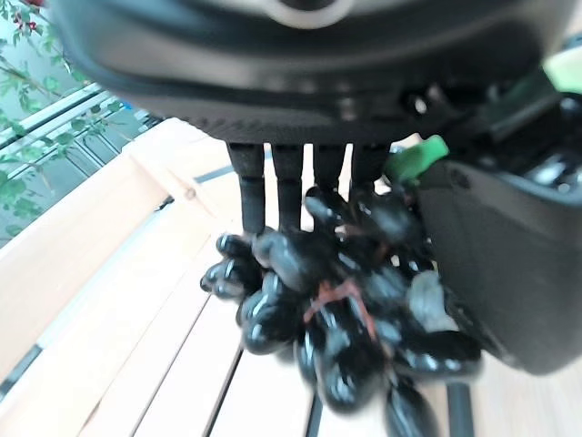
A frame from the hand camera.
[INFO] the surface at (373, 266) depth (inches): 4
[INFO] the surface at (276, 313) camera range (inches): 4
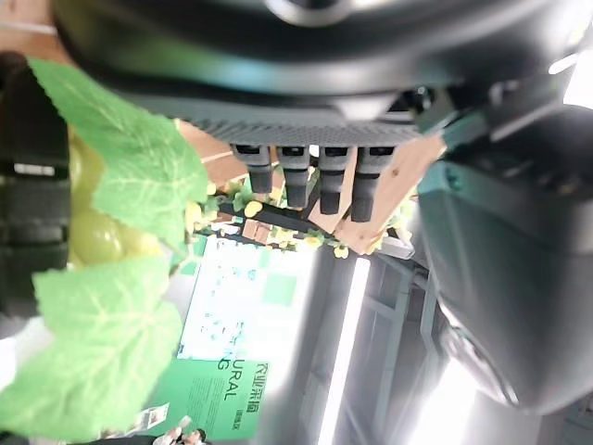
[INFO] the surface at (47, 209) depth (inches): 5
[INFO] the surface at (129, 213) camera range (inches): 6
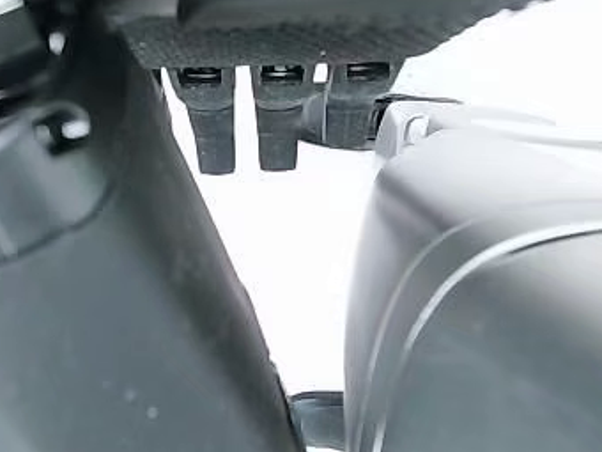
[INFO] the surface at (494, 183) depth (inches): 5
[INFO] the surface at (261, 364) camera range (inches): 4
